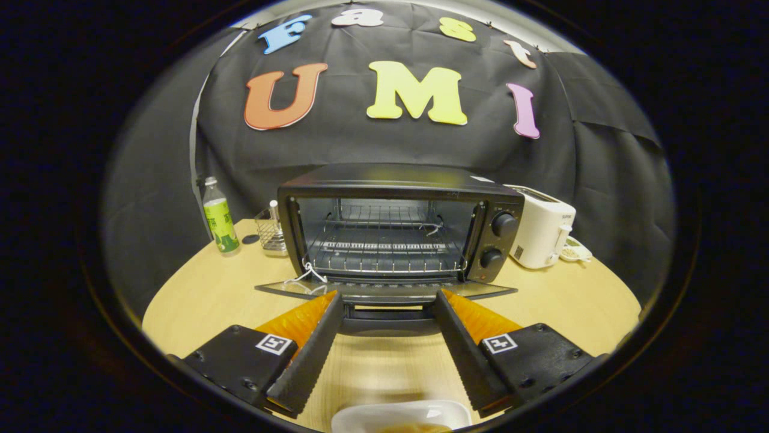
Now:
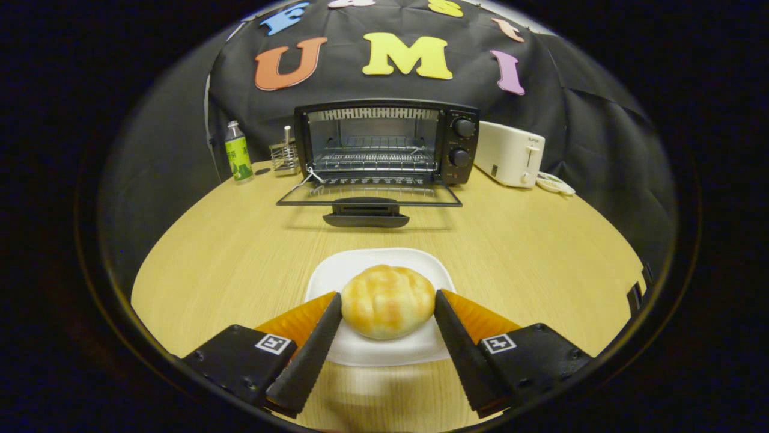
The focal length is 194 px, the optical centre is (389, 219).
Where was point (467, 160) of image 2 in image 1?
[500, 262]
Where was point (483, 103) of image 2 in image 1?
[499, 153]
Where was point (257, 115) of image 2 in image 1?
[245, 160]
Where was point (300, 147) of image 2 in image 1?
[289, 240]
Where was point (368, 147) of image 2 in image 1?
[376, 222]
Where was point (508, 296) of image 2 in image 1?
out of view
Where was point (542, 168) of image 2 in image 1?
hidden
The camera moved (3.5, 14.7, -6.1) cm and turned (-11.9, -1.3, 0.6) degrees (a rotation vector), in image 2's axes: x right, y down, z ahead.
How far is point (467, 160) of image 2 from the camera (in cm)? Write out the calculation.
In image 1: (500, 262)
Lens distortion: too large to triangulate
Estimated depth ≈ 32.8 cm
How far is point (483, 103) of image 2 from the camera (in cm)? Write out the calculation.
In image 1: (499, 153)
Lens distortion: too large to triangulate
Estimated depth ≈ 58.8 cm
